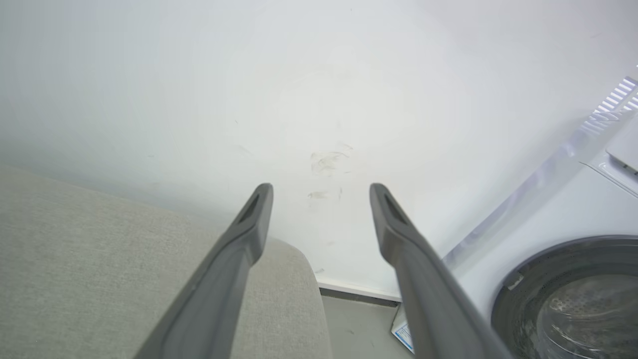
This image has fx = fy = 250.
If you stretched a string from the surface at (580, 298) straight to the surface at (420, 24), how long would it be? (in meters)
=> Roughly 0.674 meters.
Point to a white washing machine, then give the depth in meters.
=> (573, 215), 0.492 meters
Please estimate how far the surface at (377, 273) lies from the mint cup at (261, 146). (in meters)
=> This image doesn't seem to have a mint cup in it.
